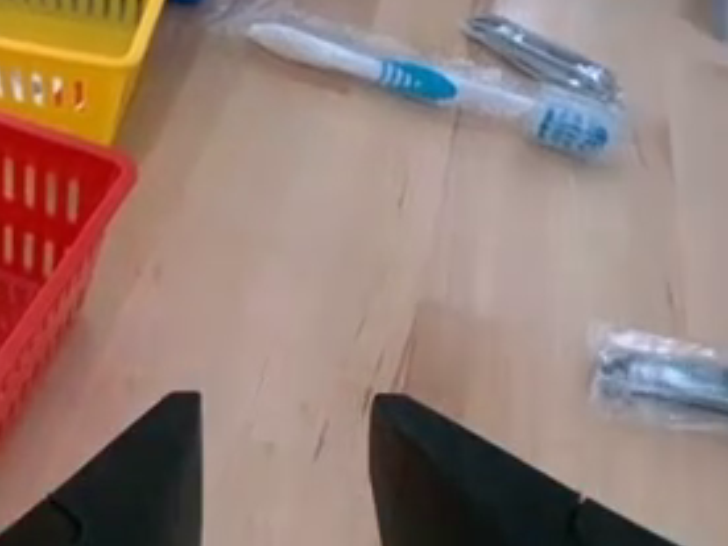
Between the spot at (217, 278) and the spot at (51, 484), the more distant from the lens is the spot at (217, 278).
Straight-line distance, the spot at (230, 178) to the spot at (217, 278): 0.051 meters.
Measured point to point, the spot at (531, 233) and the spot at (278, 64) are 0.130 meters apart.
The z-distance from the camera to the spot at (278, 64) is 0.373 meters.
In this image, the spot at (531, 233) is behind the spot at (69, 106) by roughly 0.063 meters.
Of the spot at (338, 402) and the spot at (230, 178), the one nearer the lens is the spot at (338, 402).
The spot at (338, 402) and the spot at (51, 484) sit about 0.089 meters from each other.
